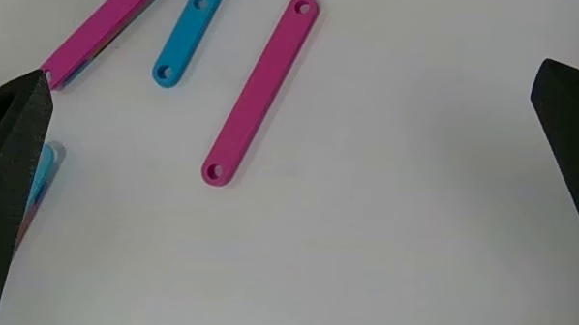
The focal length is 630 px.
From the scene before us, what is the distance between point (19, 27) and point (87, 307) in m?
0.207

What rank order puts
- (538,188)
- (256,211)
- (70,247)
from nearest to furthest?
(538,188) < (256,211) < (70,247)

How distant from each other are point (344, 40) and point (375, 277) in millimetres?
139

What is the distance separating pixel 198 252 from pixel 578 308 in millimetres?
204

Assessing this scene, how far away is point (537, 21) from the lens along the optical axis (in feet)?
1.162

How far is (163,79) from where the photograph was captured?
0.400 metres

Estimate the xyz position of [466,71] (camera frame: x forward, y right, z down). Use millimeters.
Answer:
(359, 99, -52)

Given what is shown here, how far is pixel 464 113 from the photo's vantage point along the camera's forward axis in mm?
355

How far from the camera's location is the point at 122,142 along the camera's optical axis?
1.320 feet

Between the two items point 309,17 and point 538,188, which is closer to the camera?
point 538,188

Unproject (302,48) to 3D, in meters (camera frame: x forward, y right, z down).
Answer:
(0.384, 0.007, -0.070)

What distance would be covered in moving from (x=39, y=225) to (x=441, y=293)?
9.93 inches

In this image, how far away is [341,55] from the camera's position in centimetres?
37.8

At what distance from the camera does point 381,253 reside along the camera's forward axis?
353mm

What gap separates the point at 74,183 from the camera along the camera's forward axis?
0.405 m

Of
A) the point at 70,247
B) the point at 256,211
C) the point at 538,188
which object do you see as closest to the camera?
the point at 538,188

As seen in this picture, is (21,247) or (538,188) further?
(21,247)

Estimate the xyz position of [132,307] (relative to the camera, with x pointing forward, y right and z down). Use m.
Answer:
(0.380, -0.095, 0.086)

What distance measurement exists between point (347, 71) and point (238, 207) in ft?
0.339

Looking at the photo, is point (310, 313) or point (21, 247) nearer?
point (310, 313)

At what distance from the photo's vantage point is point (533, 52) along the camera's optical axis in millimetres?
352

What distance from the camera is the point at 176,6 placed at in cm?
41.1

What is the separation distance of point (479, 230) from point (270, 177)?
0.119 m
